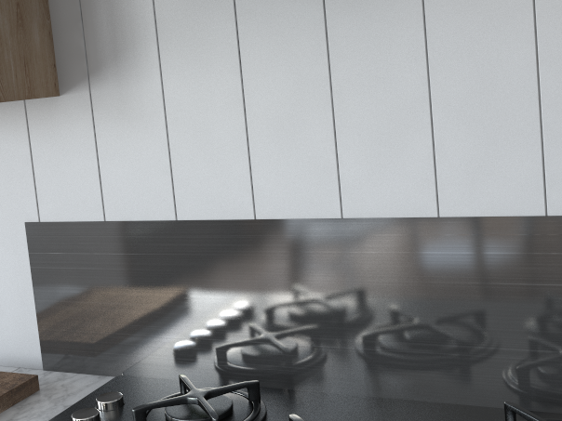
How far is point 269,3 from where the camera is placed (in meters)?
1.30

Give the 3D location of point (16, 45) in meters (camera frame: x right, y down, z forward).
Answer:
(-0.46, -0.28, 1.38)

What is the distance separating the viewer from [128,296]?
1509mm

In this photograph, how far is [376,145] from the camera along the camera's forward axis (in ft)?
4.18

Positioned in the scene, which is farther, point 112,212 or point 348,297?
point 112,212

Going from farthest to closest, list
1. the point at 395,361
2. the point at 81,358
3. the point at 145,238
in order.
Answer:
1. the point at 81,358
2. the point at 145,238
3. the point at 395,361

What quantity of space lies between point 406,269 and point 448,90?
0.93ft

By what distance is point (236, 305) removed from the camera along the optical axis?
1423 millimetres

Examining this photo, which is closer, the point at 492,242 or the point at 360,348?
the point at 492,242

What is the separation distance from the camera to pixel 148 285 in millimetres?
1488

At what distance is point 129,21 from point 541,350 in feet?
2.79

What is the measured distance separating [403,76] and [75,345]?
2.67ft

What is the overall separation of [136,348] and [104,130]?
406mm

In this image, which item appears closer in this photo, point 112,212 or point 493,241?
point 493,241

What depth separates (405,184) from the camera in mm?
1267

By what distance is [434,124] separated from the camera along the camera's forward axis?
1231 mm

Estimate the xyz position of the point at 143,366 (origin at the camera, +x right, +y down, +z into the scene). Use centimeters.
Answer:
(-25, 29, 152)

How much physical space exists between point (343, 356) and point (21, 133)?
73 cm

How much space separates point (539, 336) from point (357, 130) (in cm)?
40

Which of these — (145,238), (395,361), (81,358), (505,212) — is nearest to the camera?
(505,212)

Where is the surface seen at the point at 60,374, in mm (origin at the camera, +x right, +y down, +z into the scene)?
(-427, 318, 1591)

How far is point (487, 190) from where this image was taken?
122cm

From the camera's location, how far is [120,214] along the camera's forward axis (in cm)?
148
